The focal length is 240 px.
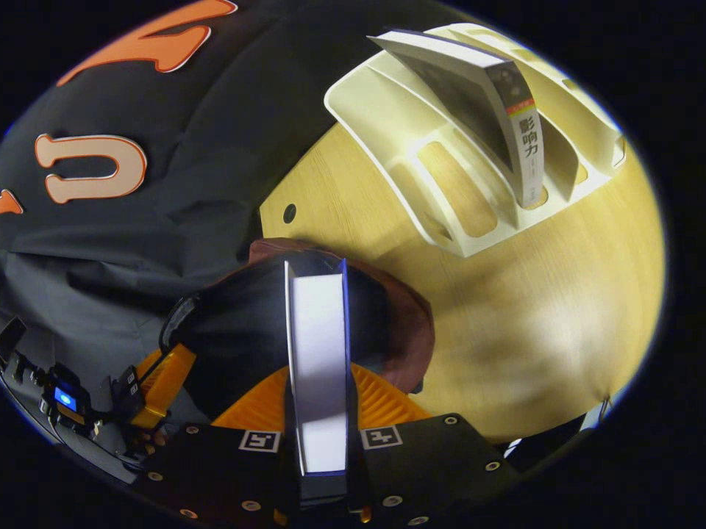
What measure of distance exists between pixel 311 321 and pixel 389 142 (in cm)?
30.3

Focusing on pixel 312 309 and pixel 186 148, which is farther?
pixel 186 148

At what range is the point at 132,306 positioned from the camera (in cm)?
46.5

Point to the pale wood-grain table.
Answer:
(537, 323)

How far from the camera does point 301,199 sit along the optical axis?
0.549 m

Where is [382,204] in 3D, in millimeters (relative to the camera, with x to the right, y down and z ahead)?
(53, -116, 396)

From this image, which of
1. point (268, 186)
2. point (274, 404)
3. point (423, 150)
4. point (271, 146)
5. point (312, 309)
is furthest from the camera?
point (268, 186)

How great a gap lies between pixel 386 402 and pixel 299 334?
6.2cm

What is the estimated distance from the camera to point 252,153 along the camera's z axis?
436mm

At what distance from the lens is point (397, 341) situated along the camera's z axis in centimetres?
28.0

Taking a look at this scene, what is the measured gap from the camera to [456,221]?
301mm

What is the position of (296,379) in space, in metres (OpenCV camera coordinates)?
(-0.029, 0.073, 0.115)

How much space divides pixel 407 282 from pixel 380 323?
0.102 m

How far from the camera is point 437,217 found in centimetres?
30.2

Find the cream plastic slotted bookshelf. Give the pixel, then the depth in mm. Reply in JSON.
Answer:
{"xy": [426, 162], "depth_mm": 326}

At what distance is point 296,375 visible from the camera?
11.5 centimetres

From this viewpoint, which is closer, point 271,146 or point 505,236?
point 505,236

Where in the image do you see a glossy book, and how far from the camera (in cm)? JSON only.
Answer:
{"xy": [318, 367], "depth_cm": 11.9}

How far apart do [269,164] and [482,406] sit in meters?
0.678

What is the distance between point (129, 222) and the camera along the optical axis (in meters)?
0.434
